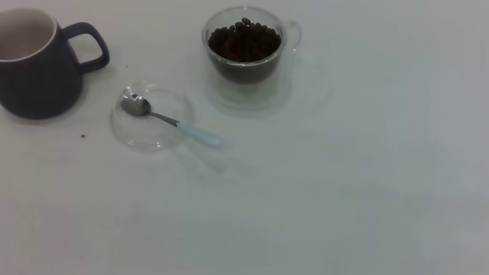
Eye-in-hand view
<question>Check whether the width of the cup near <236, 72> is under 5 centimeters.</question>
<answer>nope</answer>
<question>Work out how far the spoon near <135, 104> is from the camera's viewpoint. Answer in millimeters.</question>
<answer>584 millimeters</answer>
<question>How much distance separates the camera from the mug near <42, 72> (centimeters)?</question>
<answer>52 centimeters</answer>
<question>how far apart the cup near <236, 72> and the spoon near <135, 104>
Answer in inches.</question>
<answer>5 inches</answer>
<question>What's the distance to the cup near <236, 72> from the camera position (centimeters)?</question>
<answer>55 centimeters</answer>
